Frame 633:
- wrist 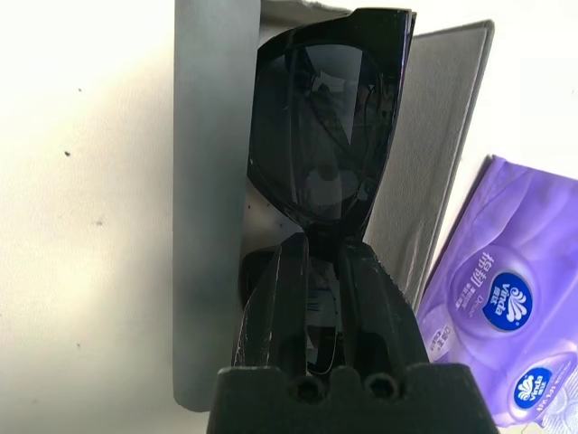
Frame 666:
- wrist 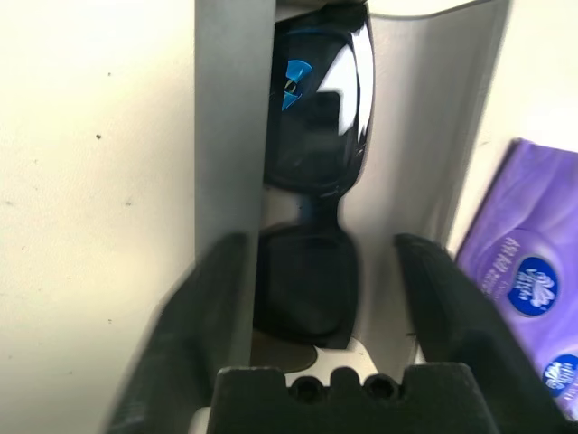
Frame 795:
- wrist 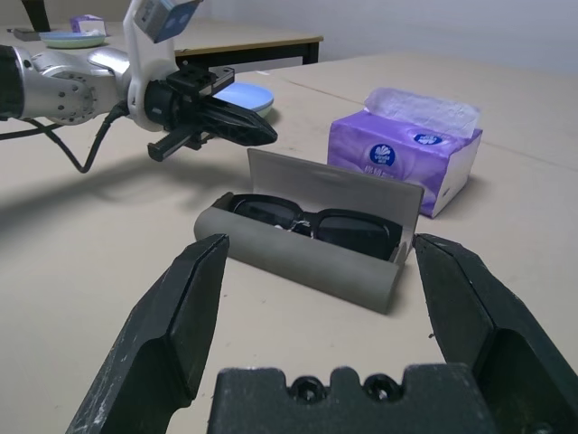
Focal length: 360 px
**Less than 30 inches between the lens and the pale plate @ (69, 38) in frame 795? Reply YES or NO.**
NO

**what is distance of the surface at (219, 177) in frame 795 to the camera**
The scene depth at the surface at (219, 177) in frame 795 is 15.2 inches.

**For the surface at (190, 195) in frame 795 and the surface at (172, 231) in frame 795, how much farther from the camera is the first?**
The additional distance from the camera to the surface at (190, 195) in frame 795, beyond the surface at (172, 231) in frame 795, is 2.1 inches.

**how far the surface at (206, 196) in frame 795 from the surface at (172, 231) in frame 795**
The actual distance between the surface at (206, 196) in frame 795 and the surface at (172, 231) in frame 795 is close to 2.5 inches.

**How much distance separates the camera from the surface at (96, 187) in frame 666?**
Measured from the camera, the surface at (96, 187) in frame 666 is 5.2 inches away.

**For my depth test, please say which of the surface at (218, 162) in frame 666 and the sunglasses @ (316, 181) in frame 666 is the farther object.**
Comparing how far the surface at (218, 162) in frame 666 and the sunglasses @ (316, 181) in frame 666 are from the camera, the farther is the sunglasses @ (316, 181) in frame 666.

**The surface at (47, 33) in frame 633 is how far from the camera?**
The camera's distance to the surface at (47, 33) in frame 633 comes out to 4.2 inches.

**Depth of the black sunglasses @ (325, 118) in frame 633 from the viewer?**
The black sunglasses @ (325, 118) in frame 633 is at a depth of 4.5 inches.

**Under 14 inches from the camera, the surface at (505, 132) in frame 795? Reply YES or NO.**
NO

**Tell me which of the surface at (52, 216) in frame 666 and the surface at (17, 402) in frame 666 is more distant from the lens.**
Seen from the camera, of the surface at (52, 216) in frame 666 and the surface at (17, 402) in frame 666 the further one is the surface at (17, 402) in frame 666.

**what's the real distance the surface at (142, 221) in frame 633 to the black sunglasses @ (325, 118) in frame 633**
The distance of the surface at (142, 221) in frame 633 from the black sunglasses @ (325, 118) in frame 633 is about 3.1 inches.

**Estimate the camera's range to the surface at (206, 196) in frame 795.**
The estimated depth of the surface at (206, 196) in frame 795 from the camera is 13.8 inches.

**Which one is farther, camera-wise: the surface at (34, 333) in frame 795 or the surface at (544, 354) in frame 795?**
From the camera's viewpoint, the farther of the surface at (34, 333) in frame 795 and the surface at (544, 354) in frame 795 is the surface at (34, 333) in frame 795.

